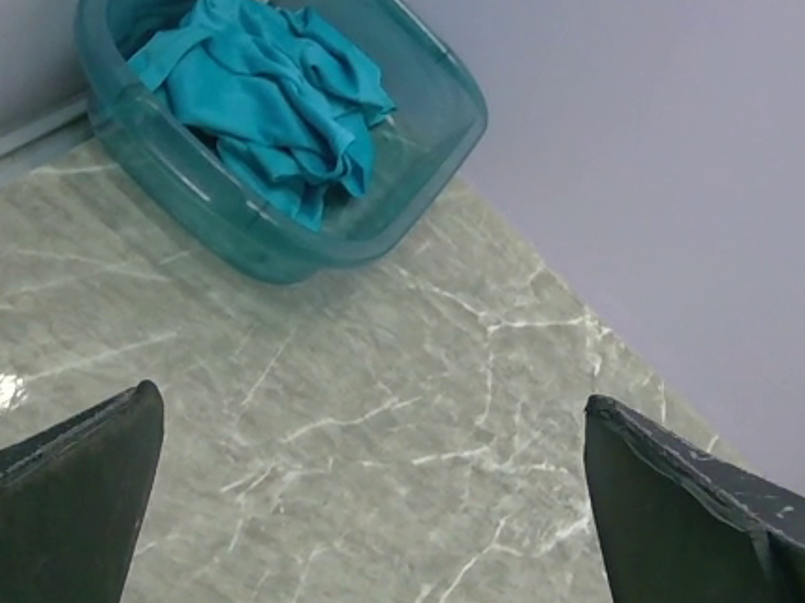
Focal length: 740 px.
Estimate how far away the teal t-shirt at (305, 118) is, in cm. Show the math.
Real size ~ 18.8 cm
Endpoints: (190, 10), (371, 180)
Size in pixels = sqrt((371 - 190)**2 + (180 - 10)**2) = 248 px
Depth = focal length * real size / size in pixels = 740 * 18.8 / 248 = 56.1 cm
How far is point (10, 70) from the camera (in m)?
0.442
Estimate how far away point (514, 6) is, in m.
0.662
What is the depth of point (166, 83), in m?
0.514
